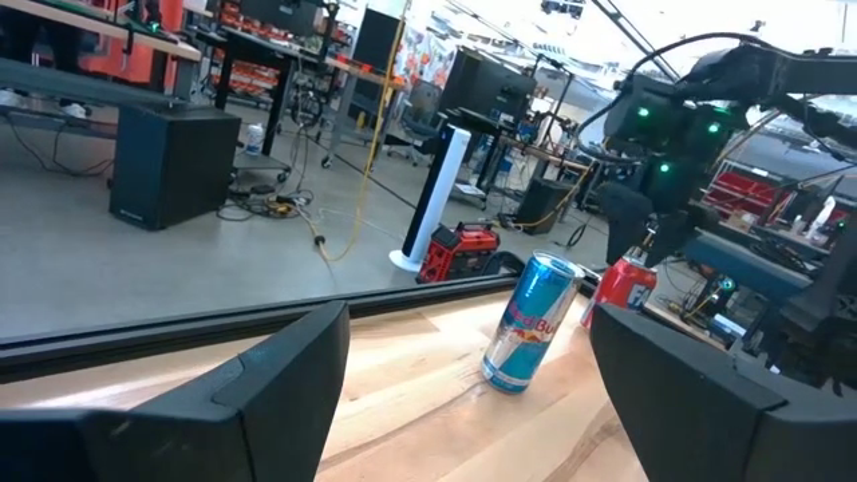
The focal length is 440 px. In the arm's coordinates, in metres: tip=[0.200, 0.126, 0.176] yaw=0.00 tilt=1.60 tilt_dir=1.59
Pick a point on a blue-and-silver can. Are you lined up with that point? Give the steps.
Blue-and-silver can: at (530, 322)
Going straight down, the gripper lands: below the image
Offset right in the image: about 0.118 m
Offset up in the image: about 0.251 m
Image right, in the arm's axes = (cos(yaw), sin(yaw)) = (cos(0.00), sin(0.00)) = (1.000, 0.000)
Image up, in the arm's axes = (-sin(yaw), cos(yaw)) = (0.000, 1.000)
Move = offset right * image right + offset up * image up = 0.118 * (1.000, 0.000) + 0.251 * (0.000, 1.000) = (0.118, 0.251) m
Goal = tip + move = (0.200, 0.126) + (0.118, 0.251) = (0.318, 0.377) m
Length of the move = sqrt(0.118^2 + 0.251^2) = 0.277 m
Lined up (within 0.02 m)? 0.277 >= 0.02, so no
